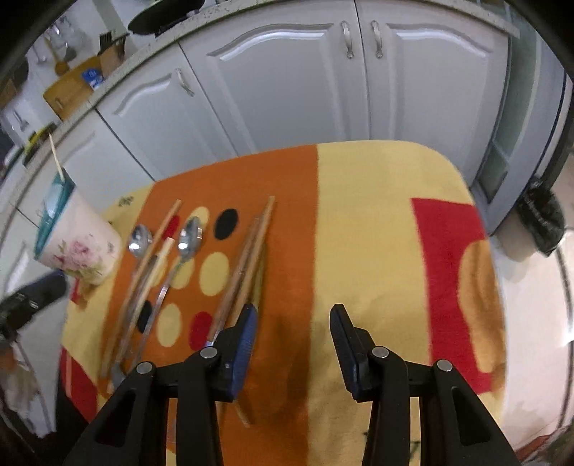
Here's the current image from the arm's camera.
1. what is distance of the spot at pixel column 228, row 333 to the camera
0.093 m.
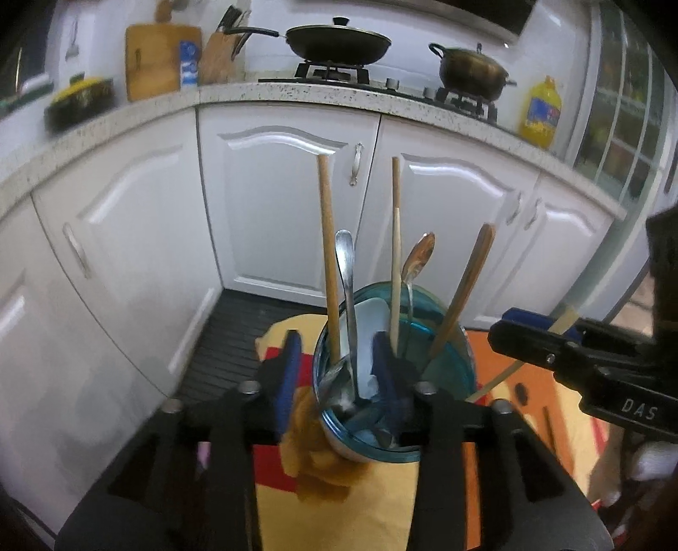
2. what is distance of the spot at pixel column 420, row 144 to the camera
0.518 m.
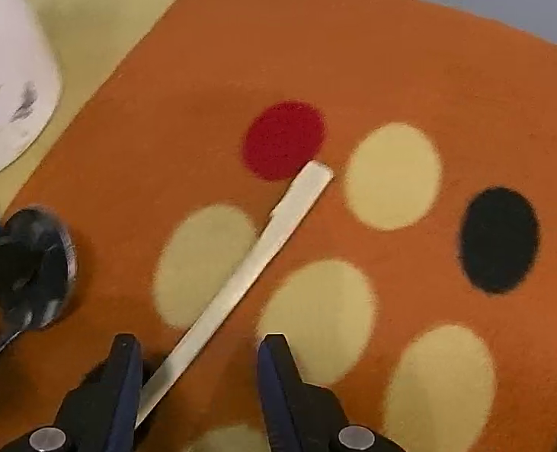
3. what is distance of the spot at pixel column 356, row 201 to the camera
0.150 m.
